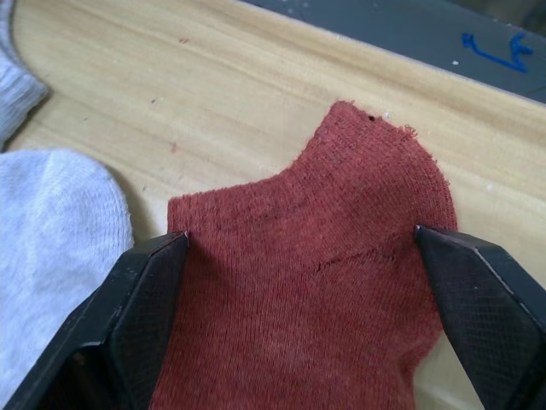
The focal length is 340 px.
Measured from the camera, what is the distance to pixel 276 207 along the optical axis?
4.11 inches

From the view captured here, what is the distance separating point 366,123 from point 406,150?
0.016m

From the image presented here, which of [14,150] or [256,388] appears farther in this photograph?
[14,150]

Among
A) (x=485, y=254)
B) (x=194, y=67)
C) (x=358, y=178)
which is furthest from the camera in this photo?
(x=194, y=67)

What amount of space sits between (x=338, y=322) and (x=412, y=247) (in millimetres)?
31

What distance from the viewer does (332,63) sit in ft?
0.432

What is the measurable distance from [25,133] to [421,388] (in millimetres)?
172

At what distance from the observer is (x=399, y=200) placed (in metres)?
0.100

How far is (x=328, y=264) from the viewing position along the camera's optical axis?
0.326 feet

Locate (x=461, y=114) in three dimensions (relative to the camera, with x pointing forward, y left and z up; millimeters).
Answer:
(124, -71, 33)

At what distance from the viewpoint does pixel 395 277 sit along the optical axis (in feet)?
0.320

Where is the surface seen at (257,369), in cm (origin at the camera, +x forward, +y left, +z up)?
(9.4, 0.5, -4.7)

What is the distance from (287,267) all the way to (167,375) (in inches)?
1.82

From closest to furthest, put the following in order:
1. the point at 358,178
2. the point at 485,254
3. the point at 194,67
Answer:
1. the point at 485,254
2. the point at 358,178
3. the point at 194,67

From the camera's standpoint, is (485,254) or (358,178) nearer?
(485,254)

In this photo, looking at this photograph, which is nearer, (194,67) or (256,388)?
(256,388)

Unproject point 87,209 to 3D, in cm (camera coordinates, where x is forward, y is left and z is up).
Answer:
(11.0, 6.2, -0.2)

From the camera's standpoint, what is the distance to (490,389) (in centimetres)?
7.0

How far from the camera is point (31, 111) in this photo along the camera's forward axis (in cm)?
13.5

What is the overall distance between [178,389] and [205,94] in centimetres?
10.3

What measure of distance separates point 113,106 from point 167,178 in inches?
1.59

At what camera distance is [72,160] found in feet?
0.387

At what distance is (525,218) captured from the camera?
11.4 centimetres
